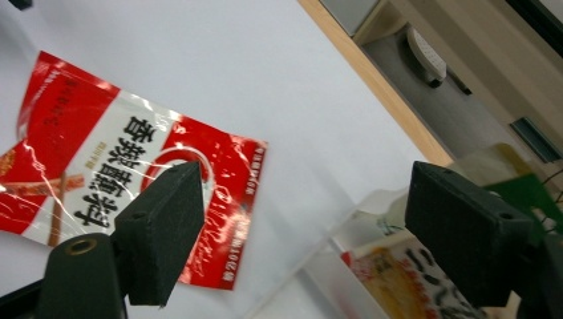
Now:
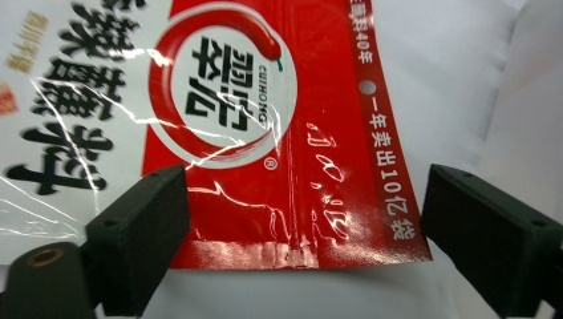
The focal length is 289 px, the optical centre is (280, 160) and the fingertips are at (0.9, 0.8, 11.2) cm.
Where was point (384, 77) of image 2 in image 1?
[253, 204]
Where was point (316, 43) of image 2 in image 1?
[228, 178]
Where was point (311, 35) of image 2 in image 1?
[227, 173]
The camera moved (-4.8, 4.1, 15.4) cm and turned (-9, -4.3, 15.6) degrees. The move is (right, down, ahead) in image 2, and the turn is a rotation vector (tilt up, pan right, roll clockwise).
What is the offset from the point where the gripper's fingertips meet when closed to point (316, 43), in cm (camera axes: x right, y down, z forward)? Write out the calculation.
In image 1: (228, 178)
Lens distortion: small
Corrected for the turn = (228, 178) rotated by (9, 4.3, -15.6) degrees = (250, 143)
Parallax in y = 143 - 43 = 100 px
Pixels from centre = 143 - 160 = -17 px
Depth = (focal length * move down - pixels from centre * move ahead) / parallax = (289 * 4.1 - (-17) * 15.4) / 100 = (1184.9 - (-261.8)) / 100 = 1446.7 / 100 = 14.5 cm
Right of the camera = (x - centre x) * depth / focal length = (316 - 280) * 14.5 / 289 = 1.8 cm
Down from the camera = (y - centre y) * depth / focal length = (43 - 160) * 14.5 / 289 = -5.9 cm
Offset = (right, down, depth) - fingertips = (1.8, -5.9, 14.5) - (0.9, 0.8, 11.2) = (0.9, -6.7, 3.3) cm
Is that point where the fingertips would close? no
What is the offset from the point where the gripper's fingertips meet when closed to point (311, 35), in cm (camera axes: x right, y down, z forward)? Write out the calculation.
In image 1: (227, 173)
Lens distortion: small
Corrected for the turn = (227, 173) rotated by (9, 4.3, -15.6) degrees = (248, 139)
Parallax in y = 139 - 35 = 104 px
Pixels from centre = 139 - 160 = -21 px
Depth = (focal length * move down - pixels from centre * move ahead) / parallax = (289 * 4.1 - (-21) * 15.4) / 104 = (1184.9 - (-323.4)) / 104 = 1508.3 / 104 = 14.5 cm
Right of the camera = (x - centre x) * depth / focal length = (311 - 280) * 14.5 / 289 = 1.6 cm
Down from the camera = (y - centre y) * depth / focal length = (35 - 160) * 14.5 / 289 = -6.3 cm
Offset = (right, down, depth) - fingertips = (1.6, -6.3, 14.5) - (0.9, 0.8, 11.2) = (0.7, -7.1, 3.3) cm
Is that point where the fingertips would close? no
